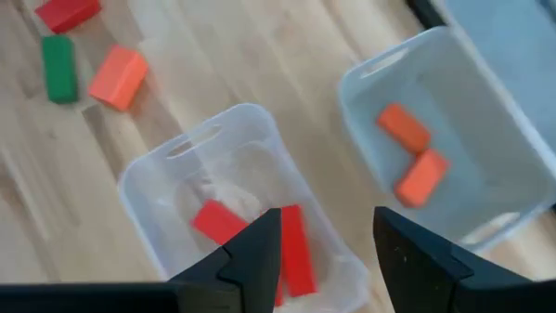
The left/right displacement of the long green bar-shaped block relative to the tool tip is 271 millimetres to the left.
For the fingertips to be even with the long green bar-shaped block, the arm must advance 236 millimetres.
